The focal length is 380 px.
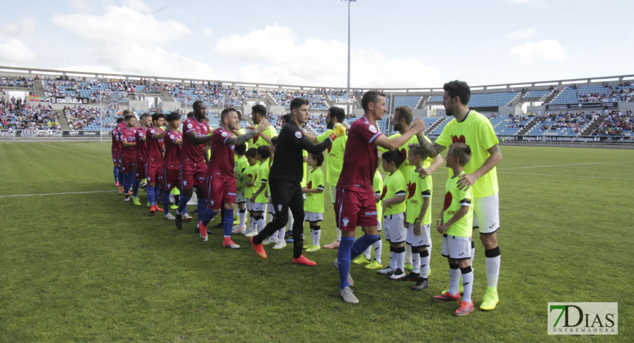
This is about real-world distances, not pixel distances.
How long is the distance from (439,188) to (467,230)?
29.8ft

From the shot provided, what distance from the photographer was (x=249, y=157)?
23.3 ft

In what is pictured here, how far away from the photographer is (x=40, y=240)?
20.9 ft

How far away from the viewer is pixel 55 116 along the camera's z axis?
153ft

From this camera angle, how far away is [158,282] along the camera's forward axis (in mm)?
4695

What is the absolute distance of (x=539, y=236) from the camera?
22.9 feet

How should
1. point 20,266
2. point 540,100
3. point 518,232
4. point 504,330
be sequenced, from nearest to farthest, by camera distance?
point 504,330 < point 20,266 < point 518,232 < point 540,100

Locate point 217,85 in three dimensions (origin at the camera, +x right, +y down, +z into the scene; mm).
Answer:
(-16526, -14335, 63688)

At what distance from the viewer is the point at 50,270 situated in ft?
16.4

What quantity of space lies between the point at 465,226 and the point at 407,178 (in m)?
1.47

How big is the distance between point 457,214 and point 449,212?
8.3 inches

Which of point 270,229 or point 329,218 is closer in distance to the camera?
point 270,229

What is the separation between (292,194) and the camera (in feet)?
17.6

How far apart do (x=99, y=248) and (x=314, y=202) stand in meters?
3.48

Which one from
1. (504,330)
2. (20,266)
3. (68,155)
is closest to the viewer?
(504,330)

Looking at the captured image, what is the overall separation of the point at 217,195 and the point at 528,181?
42.3 ft

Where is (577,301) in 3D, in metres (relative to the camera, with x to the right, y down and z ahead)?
(2.88, 1.44, 4.23)

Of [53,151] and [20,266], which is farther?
[53,151]

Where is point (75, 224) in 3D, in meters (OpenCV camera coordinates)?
(-4.76, 1.05, 7.51)

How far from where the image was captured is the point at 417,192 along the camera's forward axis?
192 inches

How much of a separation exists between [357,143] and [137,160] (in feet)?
23.9

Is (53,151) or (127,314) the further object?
(53,151)

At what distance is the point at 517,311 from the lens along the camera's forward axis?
401 centimetres
